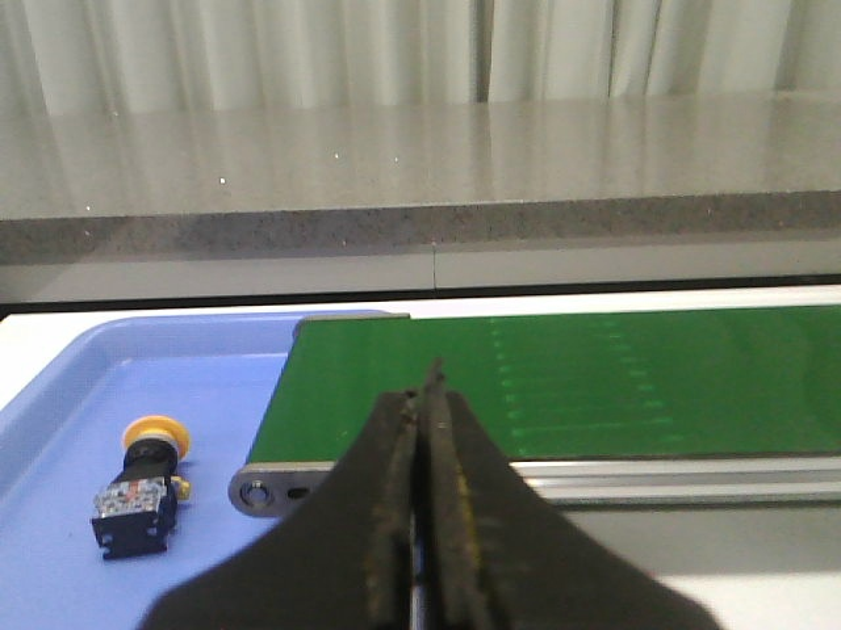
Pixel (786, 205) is eight centimetres above the work surface.
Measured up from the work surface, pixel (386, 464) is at twenty-one centimetres.
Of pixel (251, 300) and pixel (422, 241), pixel (251, 300) is lower.
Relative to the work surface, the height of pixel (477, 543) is twenty-one centimetres.
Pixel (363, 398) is seven centimetres above the work surface.
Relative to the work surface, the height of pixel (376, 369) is seven centimetres.
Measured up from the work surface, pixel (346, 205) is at nine centimetres.
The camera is twenty-six centimetres above the work surface.
